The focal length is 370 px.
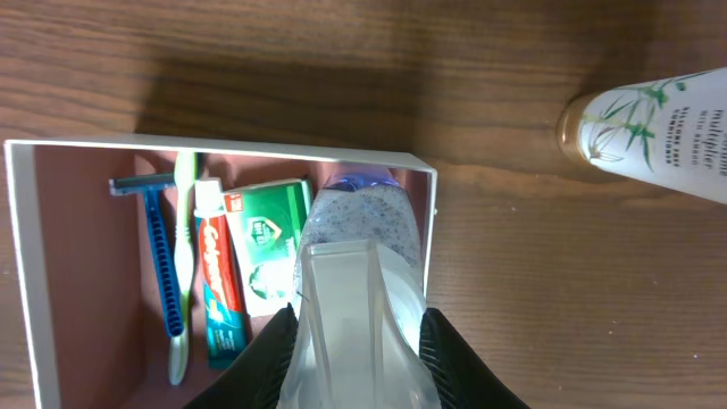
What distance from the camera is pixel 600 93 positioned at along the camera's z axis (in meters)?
0.220

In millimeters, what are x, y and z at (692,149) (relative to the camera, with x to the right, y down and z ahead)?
(135, -22, 148)

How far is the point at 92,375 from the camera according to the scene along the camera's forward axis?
22.2 centimetres

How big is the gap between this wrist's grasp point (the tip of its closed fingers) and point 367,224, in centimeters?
4.6

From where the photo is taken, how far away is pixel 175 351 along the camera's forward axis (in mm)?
269

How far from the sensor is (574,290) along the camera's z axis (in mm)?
271

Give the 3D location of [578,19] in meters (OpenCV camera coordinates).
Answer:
(0.140, -0.117, 0.233)

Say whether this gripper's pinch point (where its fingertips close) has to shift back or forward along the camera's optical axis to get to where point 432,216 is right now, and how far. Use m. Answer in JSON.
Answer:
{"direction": "forward", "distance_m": 0.070}

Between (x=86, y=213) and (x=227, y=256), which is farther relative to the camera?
(x=227, y=256)

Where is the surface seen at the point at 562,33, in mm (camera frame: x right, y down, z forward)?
(130, -109, 235)

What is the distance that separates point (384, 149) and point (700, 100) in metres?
0.159

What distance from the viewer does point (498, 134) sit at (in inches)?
9.78

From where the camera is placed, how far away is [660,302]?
27.2 centimetres

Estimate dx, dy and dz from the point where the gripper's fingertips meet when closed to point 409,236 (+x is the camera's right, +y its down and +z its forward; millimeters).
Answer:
(18, -22, 40)

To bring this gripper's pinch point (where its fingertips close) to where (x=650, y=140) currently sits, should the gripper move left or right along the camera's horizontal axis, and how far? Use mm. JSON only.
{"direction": "right", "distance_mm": 133}

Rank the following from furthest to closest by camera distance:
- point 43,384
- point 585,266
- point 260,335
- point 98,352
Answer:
point 585,266, point 98,352, point 43,384, point 260,335

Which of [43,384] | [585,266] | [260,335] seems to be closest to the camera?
[260,335]

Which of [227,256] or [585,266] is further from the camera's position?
[585,266]

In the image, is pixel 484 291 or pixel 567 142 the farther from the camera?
pixel 484 291

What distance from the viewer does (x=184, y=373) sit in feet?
0.912

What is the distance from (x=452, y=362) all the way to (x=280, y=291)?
18.8 centimetres

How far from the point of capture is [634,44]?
0.236 m

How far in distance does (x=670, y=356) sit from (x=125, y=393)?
1.332 ft

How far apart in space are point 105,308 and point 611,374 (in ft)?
1.203

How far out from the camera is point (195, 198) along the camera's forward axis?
23.8 centimetres

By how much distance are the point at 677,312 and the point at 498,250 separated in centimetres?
14.7

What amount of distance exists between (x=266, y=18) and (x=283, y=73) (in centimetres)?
3.5
